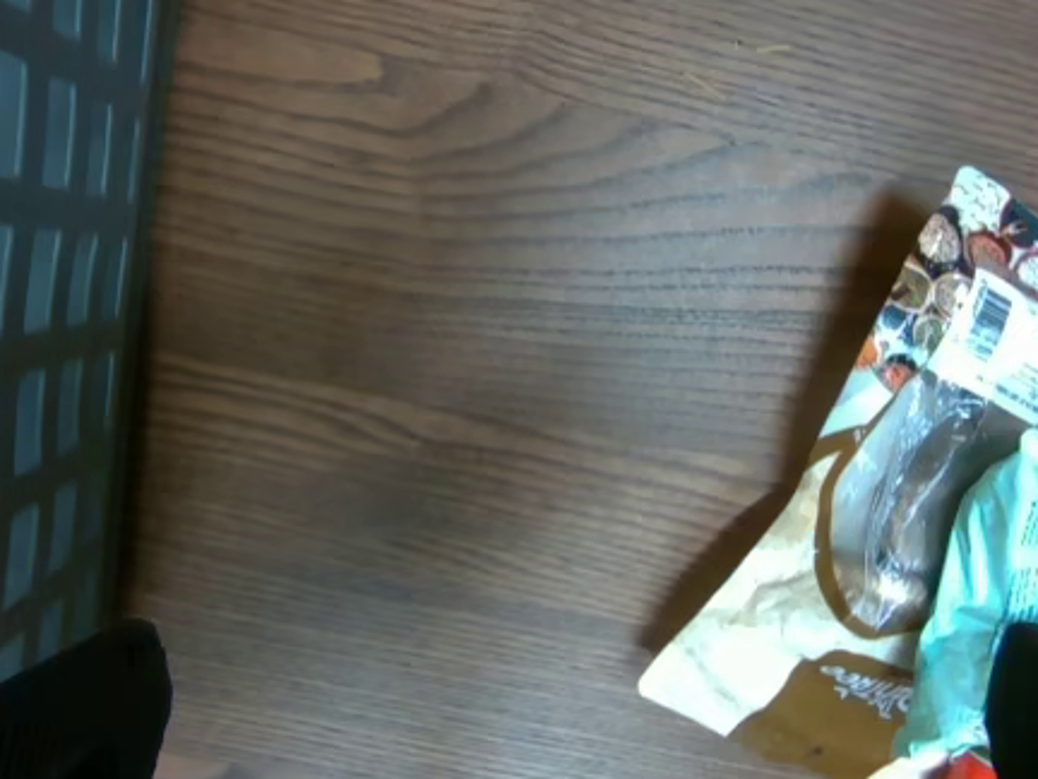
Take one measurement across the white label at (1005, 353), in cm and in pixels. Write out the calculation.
Actual size: about 3.7 cm
Endpoints: (983, 397), (1032, 303)
Size in the image = sqrt((1032 - 983)^2 + (397 - 303)^2) = 106 px
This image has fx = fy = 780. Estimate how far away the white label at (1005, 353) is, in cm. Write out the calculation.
Depth = focal length * actual size / size in the image = 780 * 3.7 / 106 = 27.2 cm
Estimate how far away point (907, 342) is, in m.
0.266
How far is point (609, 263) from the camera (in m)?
0.298
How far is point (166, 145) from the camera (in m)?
0.285
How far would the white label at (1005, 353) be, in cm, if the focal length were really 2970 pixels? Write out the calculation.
Depth = focal length * actual size / size in the image = 2970 * 3.7 / 106 = 103.7 cm
